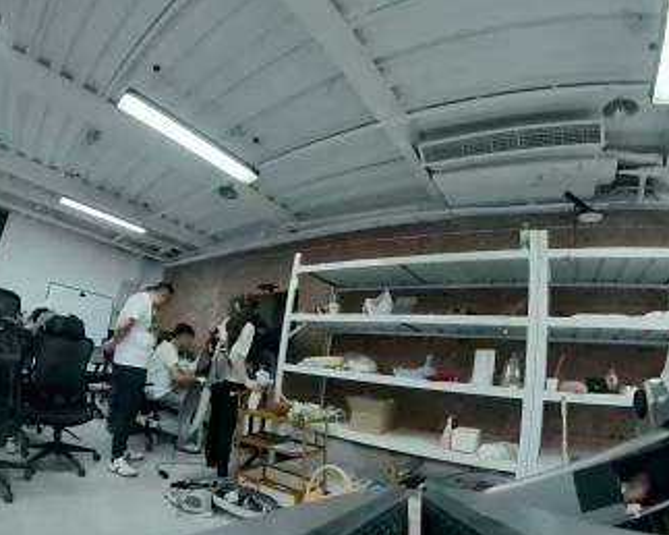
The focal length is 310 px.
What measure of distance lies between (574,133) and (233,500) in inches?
126.63

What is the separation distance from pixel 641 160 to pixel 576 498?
2614 millimetres

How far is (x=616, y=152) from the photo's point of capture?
162.0 cm

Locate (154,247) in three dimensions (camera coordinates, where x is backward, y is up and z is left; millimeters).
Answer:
(-5956, 458, 3435)

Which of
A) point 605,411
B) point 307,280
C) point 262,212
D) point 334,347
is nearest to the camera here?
point 605,411

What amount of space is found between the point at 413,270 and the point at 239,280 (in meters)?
2.919

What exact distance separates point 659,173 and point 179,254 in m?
6.853

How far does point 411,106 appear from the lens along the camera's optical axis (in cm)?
219.7

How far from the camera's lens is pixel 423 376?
188.2cm

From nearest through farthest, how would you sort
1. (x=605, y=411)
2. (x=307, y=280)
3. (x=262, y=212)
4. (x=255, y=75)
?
(x=605, y=411)
(x=255, y=75)
(x=307, y=280)
(x=262, y=212)

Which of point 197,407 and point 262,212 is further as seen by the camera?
point 262,212

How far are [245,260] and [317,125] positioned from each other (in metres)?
2.547

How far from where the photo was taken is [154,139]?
119.49 inches

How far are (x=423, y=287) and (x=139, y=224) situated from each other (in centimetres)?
401.6

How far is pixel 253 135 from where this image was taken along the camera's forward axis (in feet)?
9.320

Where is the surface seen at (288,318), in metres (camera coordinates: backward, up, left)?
(-2.683, -0.421, 0.392)

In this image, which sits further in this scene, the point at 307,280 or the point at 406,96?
the point at 307,280

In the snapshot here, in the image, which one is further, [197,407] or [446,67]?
[197,407]

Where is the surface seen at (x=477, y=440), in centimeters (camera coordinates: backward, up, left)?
(-150.7, -100.3, -80.7)

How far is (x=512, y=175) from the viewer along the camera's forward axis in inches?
81.47

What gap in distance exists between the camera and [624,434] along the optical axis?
1321 millimetres

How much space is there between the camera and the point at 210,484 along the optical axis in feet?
6.158

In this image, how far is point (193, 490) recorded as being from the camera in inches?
66.44
